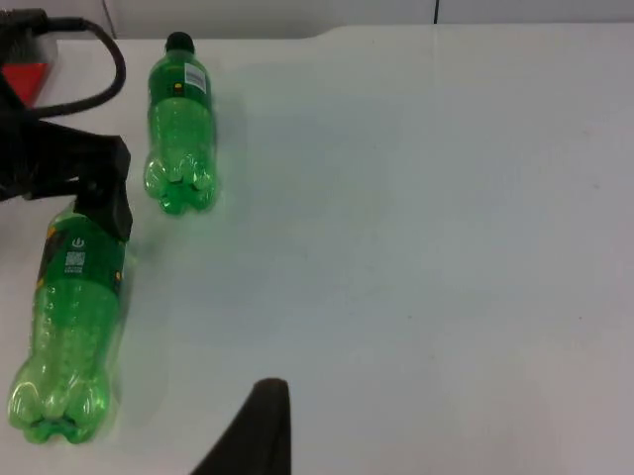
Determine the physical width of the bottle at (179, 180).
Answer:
about 6.0 centimetres
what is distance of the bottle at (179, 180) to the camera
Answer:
about 51.4 centimetres
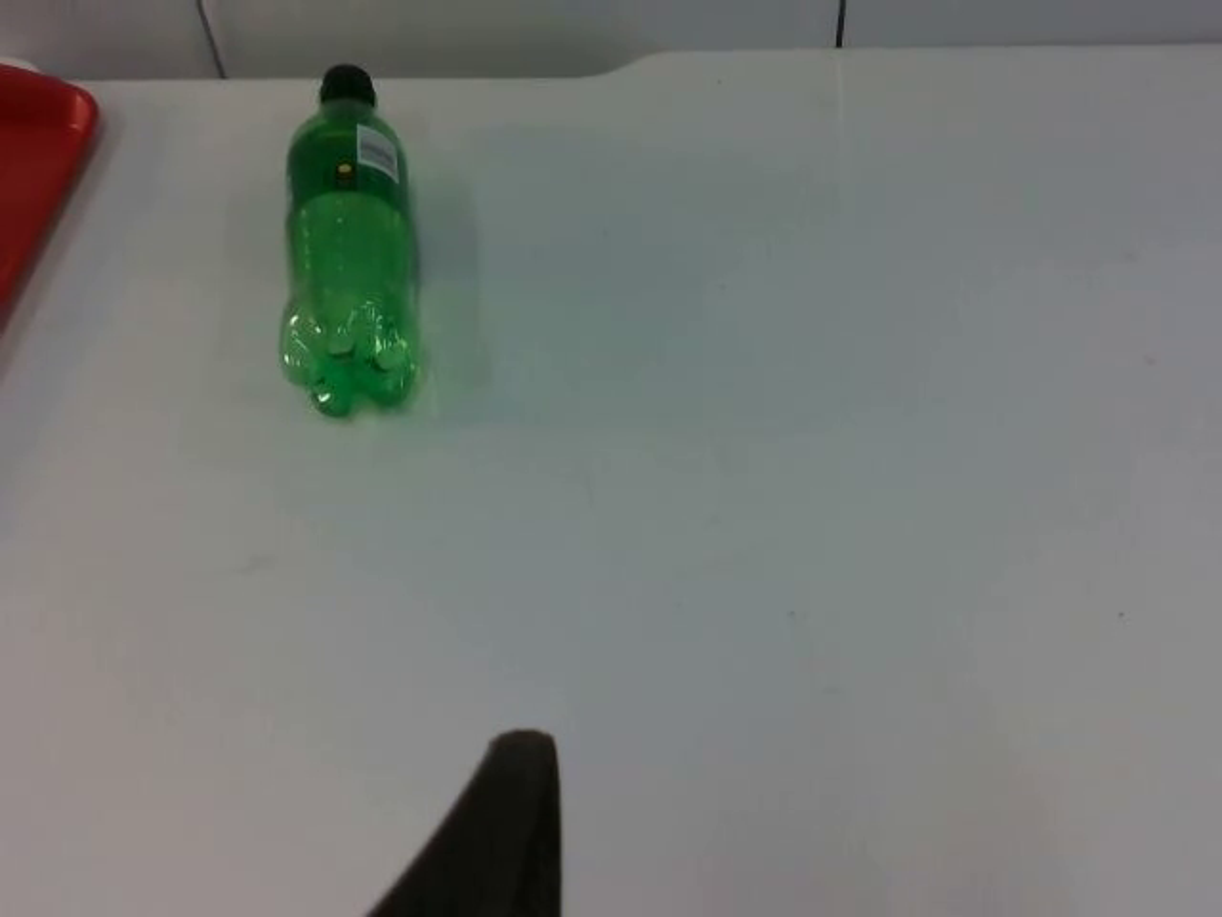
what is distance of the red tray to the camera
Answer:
about 69.9 centimetres
